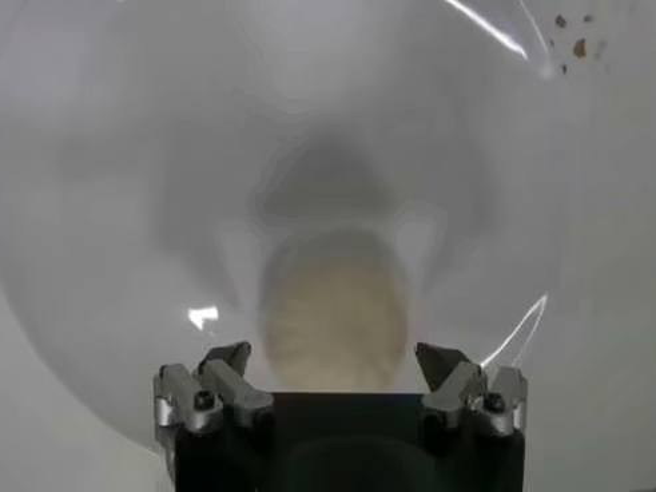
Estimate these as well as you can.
Question: Report the depth value at the surface at (189, 282).
(1) 25.1 cm (2) 8.9 cm (3) 14.9 cm (4) 5.3 cm
Answer: (1) 25.1 cm

Question: how far away is the surface at (317, 150) from the surface at (20, 63)
(1) 16.0 cm (2) 9.1 cm
Answer: (1) 16.0 cm

Question: Depth reading at the surface at (317, 150)?
(1) 25.3 cm (2) 6.5 cm (3) 12.8 cm
Answer: (1) 25.3 cm

